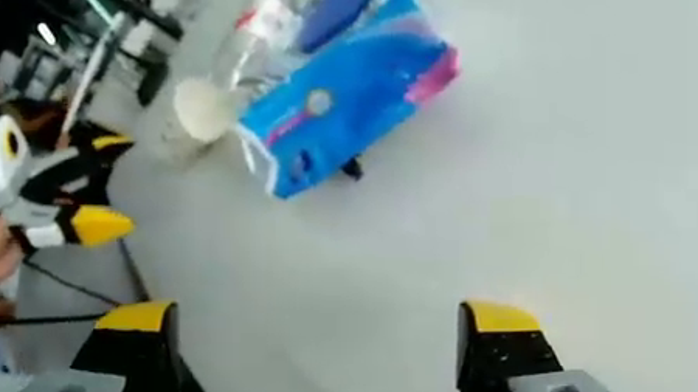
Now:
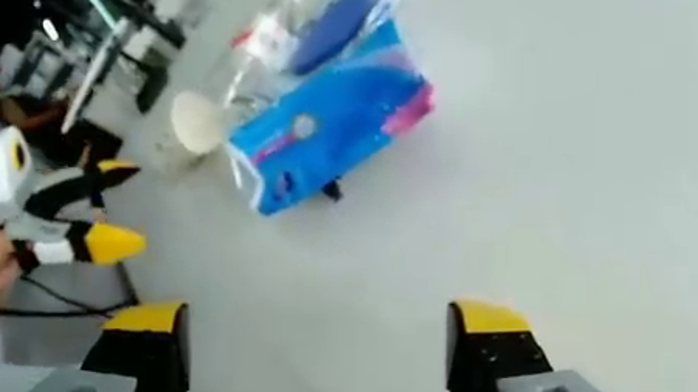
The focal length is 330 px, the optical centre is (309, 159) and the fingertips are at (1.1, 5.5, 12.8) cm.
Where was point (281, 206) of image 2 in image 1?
[299, 188]
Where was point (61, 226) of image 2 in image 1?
[51, 210]
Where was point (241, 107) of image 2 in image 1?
[248, 89]
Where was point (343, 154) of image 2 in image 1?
[364, 128]
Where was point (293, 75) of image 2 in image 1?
[301, 53]
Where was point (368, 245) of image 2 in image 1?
[393, 225]
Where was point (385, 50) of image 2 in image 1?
[400, 17]
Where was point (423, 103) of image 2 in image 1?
[447, 69]
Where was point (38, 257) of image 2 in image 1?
[31, 242]
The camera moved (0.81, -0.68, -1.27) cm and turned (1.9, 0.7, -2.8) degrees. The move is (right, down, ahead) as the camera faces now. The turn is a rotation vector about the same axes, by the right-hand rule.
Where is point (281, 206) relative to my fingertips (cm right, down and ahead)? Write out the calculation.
Match in image 1: (299, 188)
Lens distortion: small
Corrected for the turn = (299, 188) rotated by (-1.9, -0.7, 2.8) degrees = (293, 198)
Disparity in x = 293 - 281 = 12 px
Pixels from centre = 293 - 309 = -16 px
Depth = (focal length * move right - pixels from centre * move ahead) / disparity = (330 * 0.81 - (-16) * (-1.27)) / 12 = (267.3 - 20.32) / 12 = 246.98 / 12 = 20.6 cm
Right of the camera = (x - centre x) * depth / focal length = (281 - 309) * 20.6 / 330 = -1.7 cm
Down from the camera = (y - centre y) * depth / focal length = (206 - 159) * 20.6 / 330 = 2.9 cm
Offset = (right, down, depth) - fingertips = (-1.7, 2.9, 20.6) - (1.1, 5.5, 12.8) = (-2.8, -2.6, 7.8) cm
Between the fingers? no
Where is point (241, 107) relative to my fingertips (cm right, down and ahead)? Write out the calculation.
Match in image 1: (248, 89)
Lens distortion: small
Corrected for the turn = (248, 89) rotated by (-1.9, -0.7, 2.8) degrees = (247, 97)
Disparity in y = 97 - 107 = -10 px
Pixels from centre = 97 - 159 = -62 px
Depth = (focal length * move down - pixels from centre * move ahead) / disparity = (330 * (-0.68) - (-62) * (-1.27)) / (-10) = (-224.4 - 78.74) / (-10) = -303.14 / (-10) = 30.3 cm
Right of the camera: about -6.4 cm
Down from the camera: about -4.9 cm
Offset = (right, down, depth) - fingertips = (-6.4, -4.9, 30.3) - (1.1, 5.5, 12.8) = (-7.5, -10.4, 17.5) cm
Between the fingers? no
